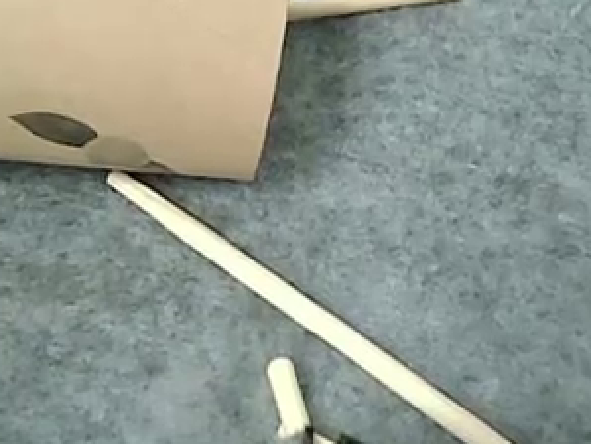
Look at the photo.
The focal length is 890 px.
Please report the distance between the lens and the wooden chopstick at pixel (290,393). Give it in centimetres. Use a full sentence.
The z-distance from the camera to the wooden chopstick at pixel (290,393) is 15 centimetres.
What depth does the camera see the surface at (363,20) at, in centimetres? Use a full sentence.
From the lens, the surface at (363,20) is about 19 centimetres away.
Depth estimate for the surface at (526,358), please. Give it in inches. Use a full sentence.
Relative to the camera, the surface at (526,358) sits at a depth of 6 inches.
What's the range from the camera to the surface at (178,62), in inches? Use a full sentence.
The camera is separated from the surface at (178,62) by 6 inches.
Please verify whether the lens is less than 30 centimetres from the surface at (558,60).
yes
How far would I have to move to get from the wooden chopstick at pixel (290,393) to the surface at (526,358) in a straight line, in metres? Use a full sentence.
In the real scene, the wooden chopstick at pixel (290,393) and the surface at (526,358) are separated by 0.04 metres, point to point.
